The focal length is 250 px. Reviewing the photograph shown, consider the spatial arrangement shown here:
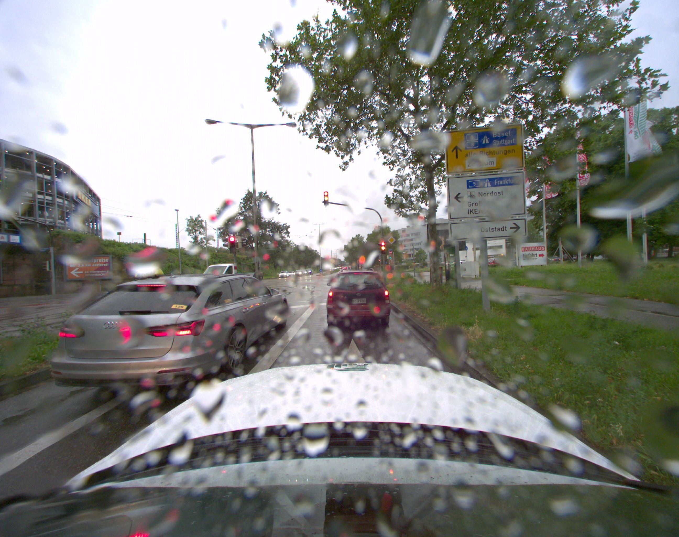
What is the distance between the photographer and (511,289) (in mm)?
12400

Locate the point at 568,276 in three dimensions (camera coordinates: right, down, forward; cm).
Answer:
(1224, 51, 1385)

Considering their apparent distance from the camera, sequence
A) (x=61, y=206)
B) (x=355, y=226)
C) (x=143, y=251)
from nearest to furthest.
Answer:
(x=355, y=226) → (x=143, y=251) → (x=61, y=206)

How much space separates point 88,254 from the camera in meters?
29.5

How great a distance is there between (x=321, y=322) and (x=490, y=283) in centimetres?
1325

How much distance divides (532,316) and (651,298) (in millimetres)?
5549

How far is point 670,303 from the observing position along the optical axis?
24.1ft

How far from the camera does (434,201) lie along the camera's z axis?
6967mm

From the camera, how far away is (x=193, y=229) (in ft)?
151

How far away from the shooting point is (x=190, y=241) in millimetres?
46606

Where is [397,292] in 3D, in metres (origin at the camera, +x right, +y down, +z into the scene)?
(2.48, 1.16, 11.76)

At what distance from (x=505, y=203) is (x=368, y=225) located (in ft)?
34.8

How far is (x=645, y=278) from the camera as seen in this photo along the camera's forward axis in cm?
1121

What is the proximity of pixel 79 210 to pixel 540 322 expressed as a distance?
9989cm

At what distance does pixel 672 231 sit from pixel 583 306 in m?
3.98

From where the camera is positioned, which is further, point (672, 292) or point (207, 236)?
point (207, 236)

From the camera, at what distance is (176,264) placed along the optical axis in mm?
37562

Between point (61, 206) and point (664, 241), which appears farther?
point (61, 206)

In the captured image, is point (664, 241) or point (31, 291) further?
point (31, 291)

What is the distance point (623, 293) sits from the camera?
8.91 meters

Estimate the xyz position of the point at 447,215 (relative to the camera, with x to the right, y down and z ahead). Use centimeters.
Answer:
(278, -136, 684)

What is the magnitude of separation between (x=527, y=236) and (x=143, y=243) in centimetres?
5086

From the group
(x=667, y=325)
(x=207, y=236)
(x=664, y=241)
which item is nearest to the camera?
(x=667, y=325)
